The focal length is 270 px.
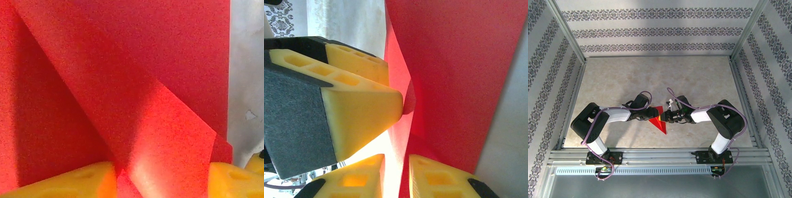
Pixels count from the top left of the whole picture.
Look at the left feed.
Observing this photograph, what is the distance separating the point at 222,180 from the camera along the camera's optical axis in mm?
77

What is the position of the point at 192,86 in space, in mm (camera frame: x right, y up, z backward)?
(25, 5, -110)

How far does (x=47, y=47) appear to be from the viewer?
7.2cm

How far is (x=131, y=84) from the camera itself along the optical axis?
7.8 cm

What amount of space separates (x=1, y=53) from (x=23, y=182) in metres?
0.04

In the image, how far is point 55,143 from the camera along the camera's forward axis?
83mm

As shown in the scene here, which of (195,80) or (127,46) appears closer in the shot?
(127,46)

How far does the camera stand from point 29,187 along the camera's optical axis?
0.08 meters

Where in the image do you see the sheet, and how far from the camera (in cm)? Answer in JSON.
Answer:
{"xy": [149, 14], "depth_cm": 8.9}

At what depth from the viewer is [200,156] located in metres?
0.09

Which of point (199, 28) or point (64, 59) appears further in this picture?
point (199, 28)

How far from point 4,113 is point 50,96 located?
0.01m

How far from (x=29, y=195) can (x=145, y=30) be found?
0.195 ft

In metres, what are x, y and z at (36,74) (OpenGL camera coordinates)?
(-0.026, 0.007, -0.075)

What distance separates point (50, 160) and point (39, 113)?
1.6 centimetres

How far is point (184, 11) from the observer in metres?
0.10

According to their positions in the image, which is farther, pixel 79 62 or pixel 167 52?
pixel 167 52

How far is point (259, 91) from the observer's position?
0.14 meters
